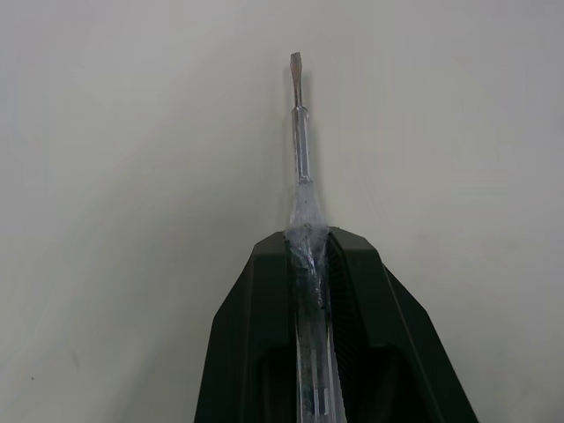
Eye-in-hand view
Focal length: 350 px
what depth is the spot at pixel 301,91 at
4.8 inches
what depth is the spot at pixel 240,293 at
2.8 inches
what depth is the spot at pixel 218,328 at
2.5 inches
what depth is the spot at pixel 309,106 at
5.0 inches
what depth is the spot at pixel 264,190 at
4.6 inches
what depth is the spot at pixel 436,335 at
2.4 inches
